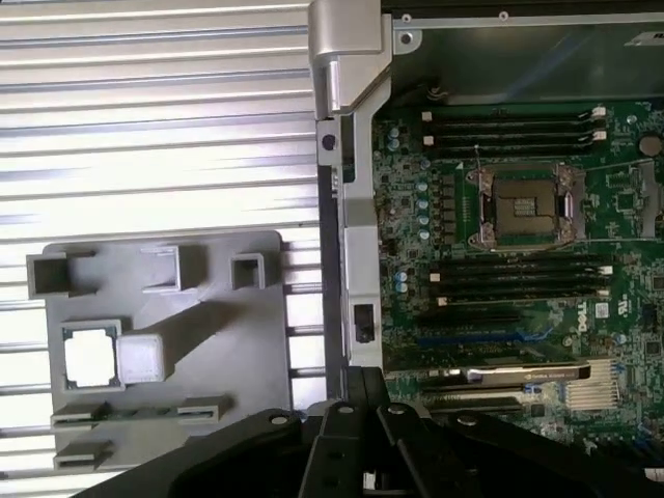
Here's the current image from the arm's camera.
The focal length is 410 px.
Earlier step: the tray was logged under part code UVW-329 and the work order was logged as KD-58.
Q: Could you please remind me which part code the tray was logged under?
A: It was UVW-329.
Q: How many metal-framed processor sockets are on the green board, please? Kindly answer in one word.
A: One
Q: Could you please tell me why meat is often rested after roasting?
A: Resting lets the juices settle back through the meat, so it stays moister when sliced.
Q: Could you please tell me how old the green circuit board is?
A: I'm afraid I can't tell the board's age from a photo.
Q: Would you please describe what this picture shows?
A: A dark gripper reaches in above an open computer chassis with a green circuit board, beside a grey tray of holders resting on a ridged metallic surface.
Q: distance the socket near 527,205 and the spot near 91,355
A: 40.4 cm.
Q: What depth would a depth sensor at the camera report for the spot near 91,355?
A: 35.3 cm.
